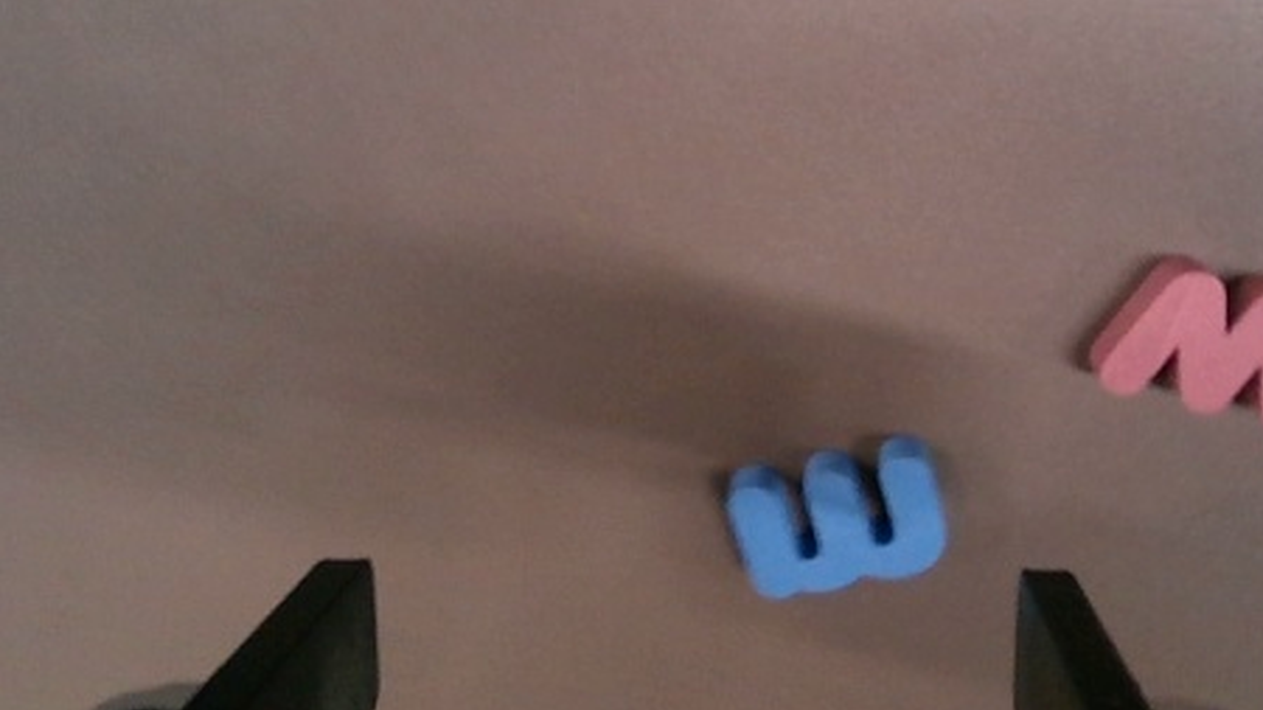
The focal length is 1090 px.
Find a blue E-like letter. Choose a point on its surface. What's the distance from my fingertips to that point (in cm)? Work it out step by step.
Where the fingertips would meet: at (698, 622), depth ~ 16.4 cm
Blue E-like letter: at (837, 520), depth ~ 19.4 cm
Ahead = object depth - fingertip depth = 19.4 - 16.4 = 3.0 cm
Right of the fingertips ~ 2.3 cm
Down from the fingertips ~ -0.7 cm
Straight-line distance = sqrt(ahead**2 + right**2 + down**2) = sqrt(3.0**2 + 2.3**2 + (-0.7)**2) = 3.8 cm
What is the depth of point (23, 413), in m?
0.21
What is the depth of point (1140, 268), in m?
0.18
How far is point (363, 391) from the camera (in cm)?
20.2
